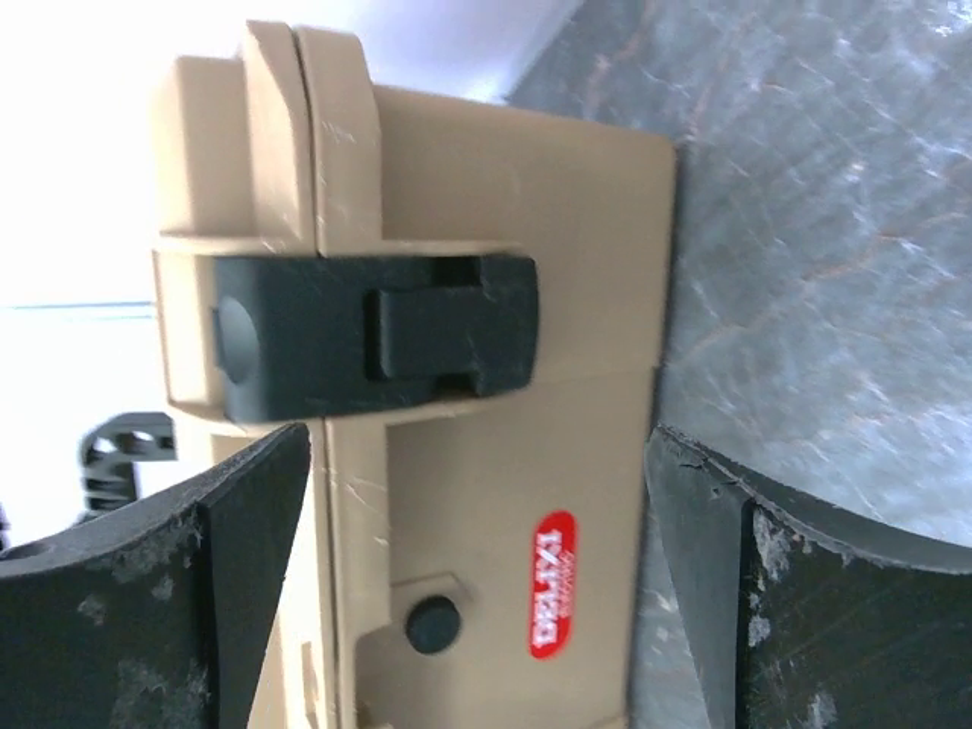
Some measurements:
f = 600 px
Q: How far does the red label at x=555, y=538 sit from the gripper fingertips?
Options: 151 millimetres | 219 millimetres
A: 151 millimetres
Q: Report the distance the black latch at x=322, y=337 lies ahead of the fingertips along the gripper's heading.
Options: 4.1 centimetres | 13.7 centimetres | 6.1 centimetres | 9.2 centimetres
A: 4.1 centimetres
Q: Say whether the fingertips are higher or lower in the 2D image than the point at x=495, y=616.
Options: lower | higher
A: higher
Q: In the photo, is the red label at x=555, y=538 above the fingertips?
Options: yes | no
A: no
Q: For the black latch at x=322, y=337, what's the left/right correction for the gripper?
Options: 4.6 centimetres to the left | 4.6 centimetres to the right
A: 4.6 centimetres to the left
